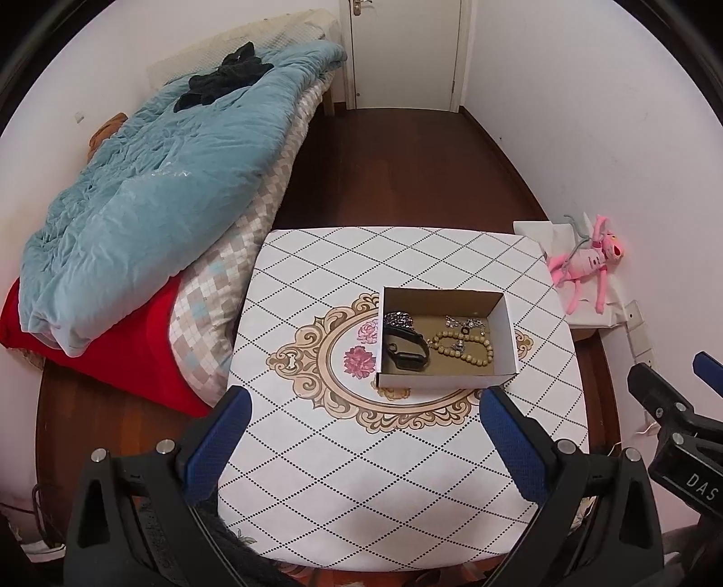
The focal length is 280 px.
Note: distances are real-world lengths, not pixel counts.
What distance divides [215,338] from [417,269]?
0.361 m

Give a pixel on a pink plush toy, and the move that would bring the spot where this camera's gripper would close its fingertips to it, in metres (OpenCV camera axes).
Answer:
(588, 262), offset (0.732, -0.179, 0.547)

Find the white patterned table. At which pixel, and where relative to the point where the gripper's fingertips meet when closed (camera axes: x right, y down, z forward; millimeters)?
(362, 474), offset (-2, 180, 178)

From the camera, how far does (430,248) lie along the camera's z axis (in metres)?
0.486

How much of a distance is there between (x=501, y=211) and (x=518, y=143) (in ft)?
1.517

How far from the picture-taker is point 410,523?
27.1cm

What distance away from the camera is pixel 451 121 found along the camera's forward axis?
171.2 cm

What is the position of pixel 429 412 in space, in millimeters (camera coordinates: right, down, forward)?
(89, 141, 347)

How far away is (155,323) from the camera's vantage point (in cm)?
36.1

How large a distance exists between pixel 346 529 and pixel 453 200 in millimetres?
1312

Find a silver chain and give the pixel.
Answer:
(400, 319)

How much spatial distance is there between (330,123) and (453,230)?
1712 millimetres

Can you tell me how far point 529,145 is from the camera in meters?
1.044

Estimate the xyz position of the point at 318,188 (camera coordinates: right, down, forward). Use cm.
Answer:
(-22.4, -58.8, 127.3)

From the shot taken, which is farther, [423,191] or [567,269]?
[423,191]

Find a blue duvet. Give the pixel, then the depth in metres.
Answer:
[149,194], 0.359 metres

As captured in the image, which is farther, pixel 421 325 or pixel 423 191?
pixel 423 191

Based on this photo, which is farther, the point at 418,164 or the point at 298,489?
the point at 418,164

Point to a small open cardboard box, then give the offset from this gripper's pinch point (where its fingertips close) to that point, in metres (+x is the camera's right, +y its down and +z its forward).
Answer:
[505,323], offset (0.193, -0.012, 0.212)

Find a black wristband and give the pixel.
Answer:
(407, 352)

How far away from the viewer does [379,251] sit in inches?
19.07

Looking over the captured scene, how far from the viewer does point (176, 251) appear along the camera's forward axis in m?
0.377

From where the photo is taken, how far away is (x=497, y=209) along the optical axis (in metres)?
1.188
